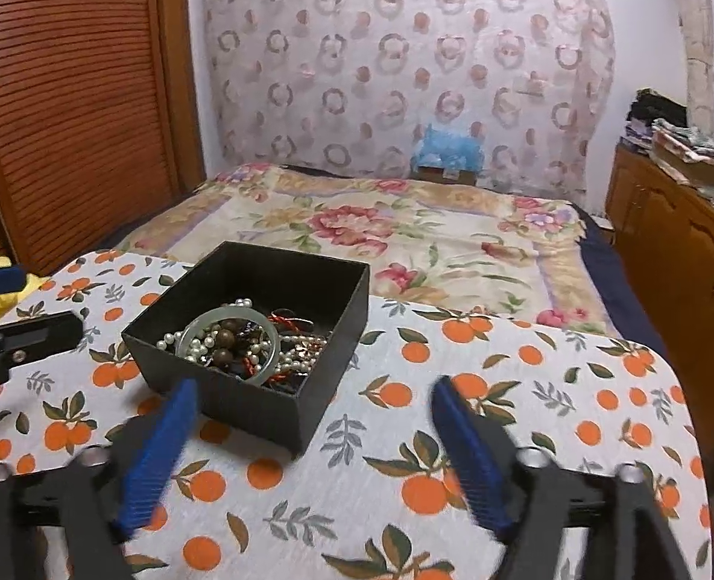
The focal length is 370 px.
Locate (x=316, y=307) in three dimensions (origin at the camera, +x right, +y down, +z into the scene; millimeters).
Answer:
(-32, 14, 292)

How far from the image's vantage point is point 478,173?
5.983 feet

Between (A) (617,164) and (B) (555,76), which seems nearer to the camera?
(B) (555,76)

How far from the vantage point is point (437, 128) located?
1863mm

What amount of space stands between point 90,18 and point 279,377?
117.3 cm

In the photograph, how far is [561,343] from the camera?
0.913 feet

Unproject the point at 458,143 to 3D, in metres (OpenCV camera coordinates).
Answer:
(0.556, -0.770, 1.825)

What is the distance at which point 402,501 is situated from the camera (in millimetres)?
180

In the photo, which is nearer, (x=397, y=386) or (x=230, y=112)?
(x=397, y=386)

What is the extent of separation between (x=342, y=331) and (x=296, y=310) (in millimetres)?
82

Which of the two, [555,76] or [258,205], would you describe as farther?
[555,76]

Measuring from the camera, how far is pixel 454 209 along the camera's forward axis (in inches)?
47.63

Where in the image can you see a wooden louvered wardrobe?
(14, 61)

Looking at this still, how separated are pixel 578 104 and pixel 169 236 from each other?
1.982 m

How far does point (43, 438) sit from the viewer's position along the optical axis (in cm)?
18.1

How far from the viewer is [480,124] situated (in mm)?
1785

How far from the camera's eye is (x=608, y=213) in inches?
70.03

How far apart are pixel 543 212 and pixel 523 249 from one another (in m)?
0.313

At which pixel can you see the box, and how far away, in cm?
(268,411), 18.7 cm
